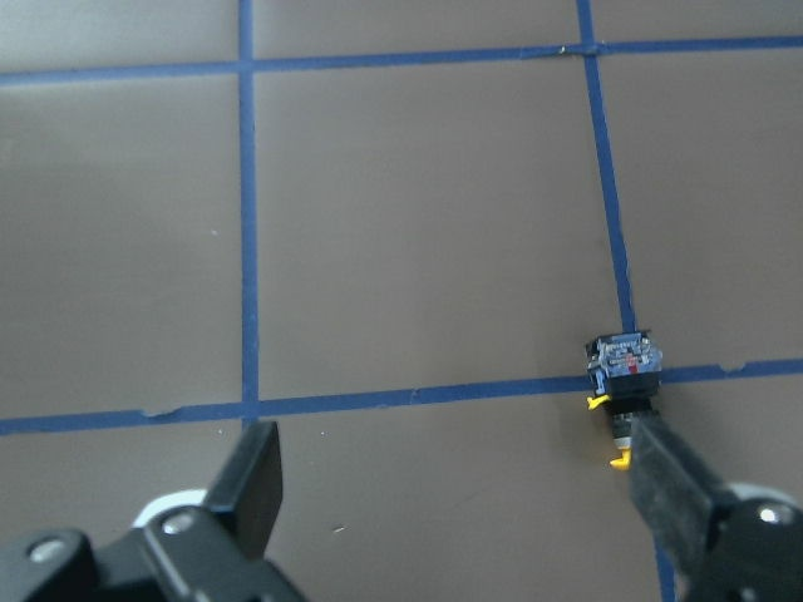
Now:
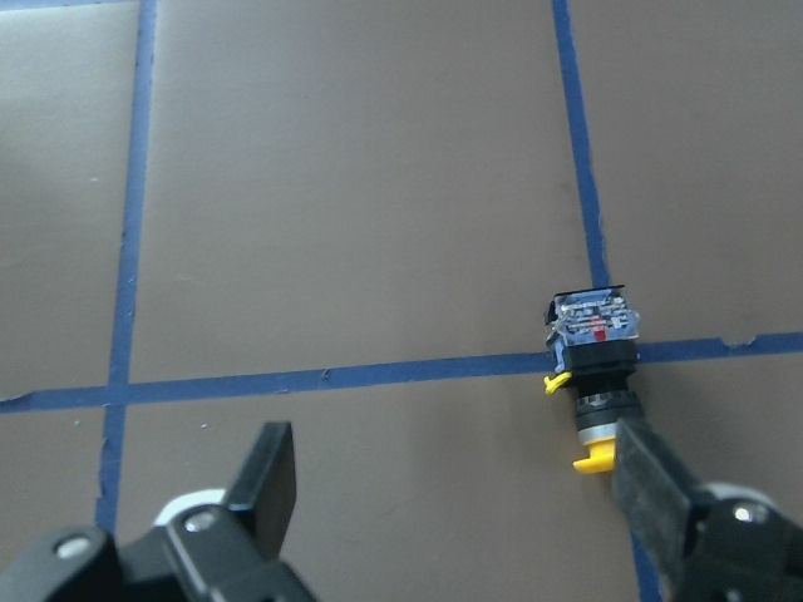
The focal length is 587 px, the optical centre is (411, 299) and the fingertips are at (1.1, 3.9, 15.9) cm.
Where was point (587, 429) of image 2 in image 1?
[621, 438]
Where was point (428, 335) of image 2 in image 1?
[494, 362]
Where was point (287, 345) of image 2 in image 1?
[384, 370]
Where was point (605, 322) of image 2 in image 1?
[636, 359]
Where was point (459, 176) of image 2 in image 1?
[515, 232]
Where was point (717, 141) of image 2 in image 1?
[722, 205]
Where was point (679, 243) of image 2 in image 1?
[689, 289]
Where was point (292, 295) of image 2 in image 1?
[385, 329]
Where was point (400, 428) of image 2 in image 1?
[476, 434]
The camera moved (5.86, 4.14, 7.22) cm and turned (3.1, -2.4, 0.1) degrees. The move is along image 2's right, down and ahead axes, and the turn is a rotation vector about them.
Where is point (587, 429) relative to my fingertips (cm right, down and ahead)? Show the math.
Same point in image 1: (621, 438)
Lens distortion: small
Corrected for the turn = (621, 438) rotated by (-3.1, 2.4, -0.1) degrees = (653, 474)
Parallax in x = 653 - 587 = 66 px
Pixels from centre = 653 - 411 = 242 px
Depth = (focal length * move right - pixels from centre * move ahead) / parallax = (587 * 5.86 - 242 * 7.22) / 66 = (3439.82 - 1747.24) / 66 = 1692.58 / 66 = 25.6 cm
Right of the camera = (x - centre x) * depth / focal length = (587 - 411) * 25.6 / 587 = 7.7 cm
Down from the camera = (y - centre y) * depth / focal length = (429 - 299) * 25.6 / 587 = 5.7 cm
From the fingertips = (right, down, depth) - fingertips = (7.7, 5.7, 25.6) - (1.1, 3.9, 15.9) = (6.6, 1.8, 9.7) cm
Between the fingers? no
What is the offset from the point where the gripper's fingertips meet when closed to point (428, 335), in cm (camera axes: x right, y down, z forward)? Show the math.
Same point in image 1: (494, 362)
Lens distortion: small
Corrected for the turn = (494, 362) rotated by (-3.1, 2.4, -0.1) degrees = (520, 395)
Parallax in x = 520 - 428 = 92 px
Pixels from centre = 520 - 411 = 109 px
Depth = (focal length * move right - pixels from centre * move ahead) / parallax = (587 * 5.86 - 109 * 7.22) / 92 = (3439.82 - 786.98) / 92 = 2652.84 / 92 = 28.8 cm
Right of the camera = (x - centre x) * depth / focal length = (428 - 411) * 28.8 / 587 = 0.8 cm
Down from the camera = (y - centre y) * depth / focal length = (335 - 299) * 28.8 / 587 = 1.8 cm
From the fingertips = (right, down, depth) - fingertips = (0.8, 1.8, 28.8) - (1.1, 3.9, 15.9) = (-0.3, -2.1, 12.9) cm
Between the fingers? no
